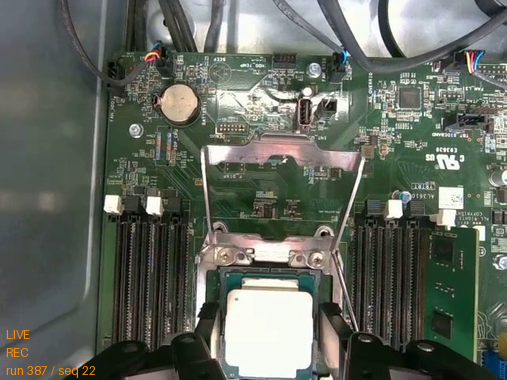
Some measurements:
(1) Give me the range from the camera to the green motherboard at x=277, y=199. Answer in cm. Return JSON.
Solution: {"value_cm": 16.6}
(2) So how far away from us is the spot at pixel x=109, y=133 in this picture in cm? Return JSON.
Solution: {"value_cm": 16.9}
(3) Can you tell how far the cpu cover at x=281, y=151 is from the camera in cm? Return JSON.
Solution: {"value_cm": 16.3}
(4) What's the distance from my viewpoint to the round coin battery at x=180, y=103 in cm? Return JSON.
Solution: {"value_cm": 16.3}
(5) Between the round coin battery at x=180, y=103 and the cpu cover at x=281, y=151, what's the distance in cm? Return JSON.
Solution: {"value_cm": 5.8}
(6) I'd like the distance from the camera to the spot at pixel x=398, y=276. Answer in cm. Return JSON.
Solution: {"value_cm": 16.0}
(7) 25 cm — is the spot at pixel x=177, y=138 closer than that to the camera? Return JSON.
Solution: {"value": true}
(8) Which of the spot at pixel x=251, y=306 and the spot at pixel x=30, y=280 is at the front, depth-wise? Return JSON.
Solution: {"value": "spot at pixel x=30, y=280"}
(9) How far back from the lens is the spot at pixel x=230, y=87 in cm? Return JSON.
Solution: {"value_cm": 16.9}
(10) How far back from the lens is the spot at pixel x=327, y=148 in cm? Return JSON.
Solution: {"value_cm": 17.0}
